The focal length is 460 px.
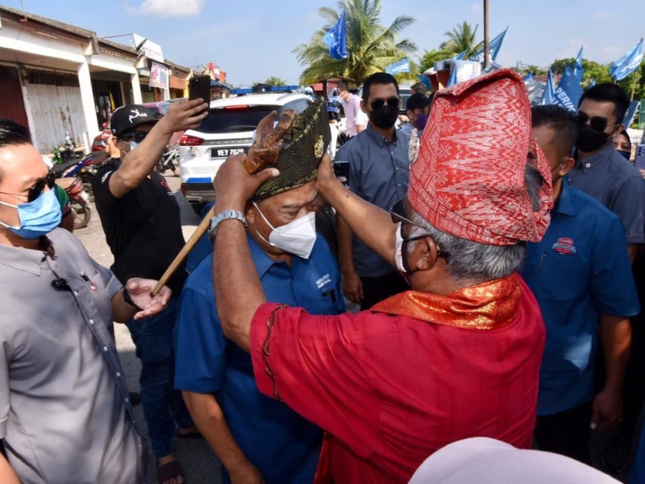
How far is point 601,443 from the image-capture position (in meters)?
2.99

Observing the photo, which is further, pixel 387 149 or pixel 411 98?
pixel 411 98

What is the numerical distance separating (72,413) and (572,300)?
2051 millimetres

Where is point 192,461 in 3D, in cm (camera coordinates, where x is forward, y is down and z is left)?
(285, 137, 81)

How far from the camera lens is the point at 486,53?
40.5 feet

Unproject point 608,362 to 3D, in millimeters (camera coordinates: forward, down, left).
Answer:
(2178, 561, -1330)

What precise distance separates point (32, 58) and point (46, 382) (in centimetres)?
1501

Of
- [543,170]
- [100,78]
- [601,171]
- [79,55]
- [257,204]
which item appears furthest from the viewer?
[100,78]

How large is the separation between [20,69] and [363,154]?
13779 millimetres

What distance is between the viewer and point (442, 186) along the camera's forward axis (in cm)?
113

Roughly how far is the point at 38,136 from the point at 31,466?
15.3 metres

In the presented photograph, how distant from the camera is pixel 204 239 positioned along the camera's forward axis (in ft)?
6.93

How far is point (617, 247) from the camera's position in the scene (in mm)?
1983

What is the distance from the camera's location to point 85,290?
5.60 ft

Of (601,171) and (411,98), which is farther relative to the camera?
(411,98)

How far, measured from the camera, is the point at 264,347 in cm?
116

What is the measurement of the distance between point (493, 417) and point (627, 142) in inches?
167

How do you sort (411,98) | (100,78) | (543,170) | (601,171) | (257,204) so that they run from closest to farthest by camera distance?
(543,170) → (257,204) → (601,171) → (411,98) → (100,78)

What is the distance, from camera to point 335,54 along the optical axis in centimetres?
1391

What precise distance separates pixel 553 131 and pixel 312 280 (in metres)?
1.29

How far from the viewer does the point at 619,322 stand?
2.09 m

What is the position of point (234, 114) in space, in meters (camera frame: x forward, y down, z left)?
(7.24, -2.01, 1.39)
